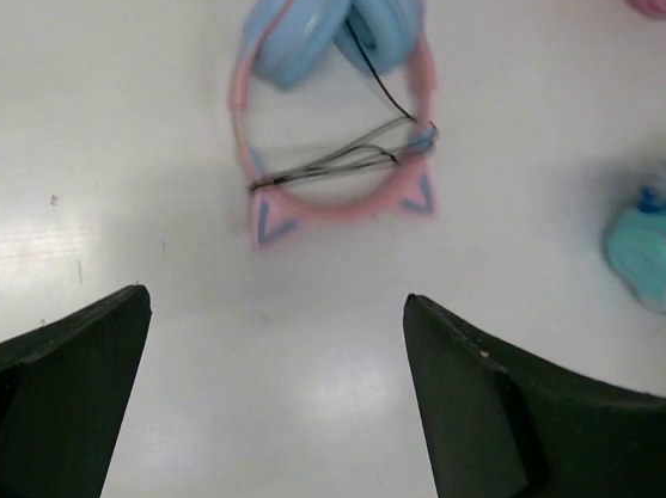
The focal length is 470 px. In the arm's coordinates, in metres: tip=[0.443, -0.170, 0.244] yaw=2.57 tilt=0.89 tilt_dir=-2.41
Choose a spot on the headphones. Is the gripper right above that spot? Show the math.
Headphones: at (360, 2)
Where the gripper would land: (196, 258)
Gap right in the picture ≈ 0.105 m
Gap up in the picture ≈ 0.183 m
Picture right, in the arm's axes = (cos(yaw), sin(yaw)) = (cos(2.57), sin(2.57)) = (-0.841, 0.541)
Picture up, in the arm's axes = (-sin(yaw), cos(yaw)) = (-0.541, -0.841)
Move = gap right × picture right + gap up × picture up = 0.105 × (-0.841, 0.541) + 0.183 × (-0.541, -0.841) = (-0.187, -0.097) m
New position = tip + move = (0.443, -0.170) + (-0.187, -0.097) = (0.256, -0.267) m
Distance to move = √((-0.187)² + (-0.097)²) = 0.211 m
Lined up (within 0.02 m)? 0.211 ≥ 0.02, so no
